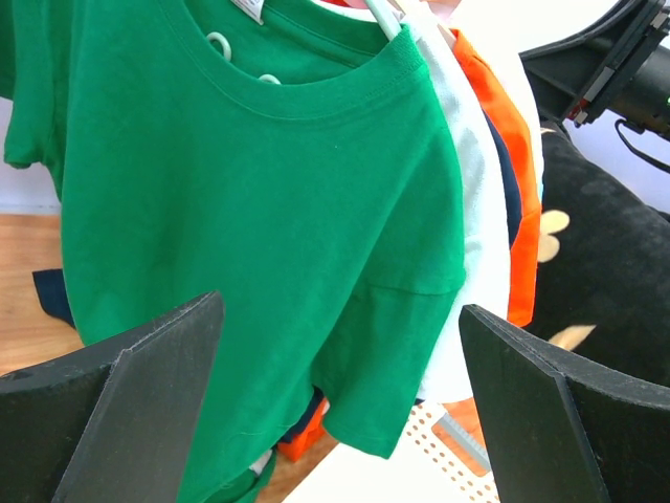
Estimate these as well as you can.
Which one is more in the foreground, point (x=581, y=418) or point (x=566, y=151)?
Point (x=581, y=418).
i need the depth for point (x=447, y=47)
23.2 cm.
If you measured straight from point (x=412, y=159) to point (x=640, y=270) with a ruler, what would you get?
53.6 cm.
